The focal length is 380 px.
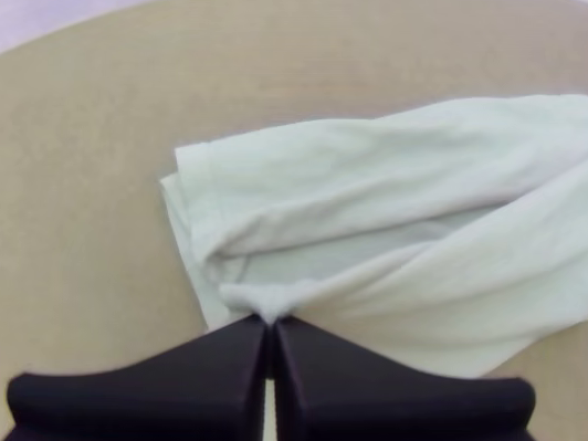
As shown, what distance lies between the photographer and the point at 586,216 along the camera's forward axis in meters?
0.23

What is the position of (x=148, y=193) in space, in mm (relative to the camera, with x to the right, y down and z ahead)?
(-96, -18, 240)

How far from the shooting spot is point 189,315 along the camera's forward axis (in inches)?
8.58

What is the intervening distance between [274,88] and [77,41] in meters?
0.19

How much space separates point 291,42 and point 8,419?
0.36 m

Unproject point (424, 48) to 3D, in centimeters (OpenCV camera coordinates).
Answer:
(12.2, -15.8, 31.1)

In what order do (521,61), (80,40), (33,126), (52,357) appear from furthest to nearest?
(521,61)
(80,40)
(33,126)
(52,357)

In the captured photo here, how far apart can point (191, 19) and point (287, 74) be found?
0.11 metres

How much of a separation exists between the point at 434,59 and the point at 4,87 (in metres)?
0.39

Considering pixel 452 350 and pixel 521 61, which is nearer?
pixel 452 350

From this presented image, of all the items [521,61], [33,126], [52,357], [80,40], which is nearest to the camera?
[52,357]

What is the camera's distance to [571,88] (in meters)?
0.33

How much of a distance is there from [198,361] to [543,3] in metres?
0.59

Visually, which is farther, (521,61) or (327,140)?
(521,61)

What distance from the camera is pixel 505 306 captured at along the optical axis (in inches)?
8.35

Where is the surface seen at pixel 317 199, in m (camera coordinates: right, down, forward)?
(0.014, -0.013, 0.227)

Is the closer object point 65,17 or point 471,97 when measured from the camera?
point 471,97

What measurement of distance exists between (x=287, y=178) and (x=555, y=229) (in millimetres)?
191

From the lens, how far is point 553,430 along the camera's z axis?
210mm

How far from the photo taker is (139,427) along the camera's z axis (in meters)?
0.04

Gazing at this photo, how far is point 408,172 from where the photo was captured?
244mm

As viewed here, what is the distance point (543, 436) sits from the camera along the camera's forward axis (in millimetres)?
208

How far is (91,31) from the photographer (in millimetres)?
285
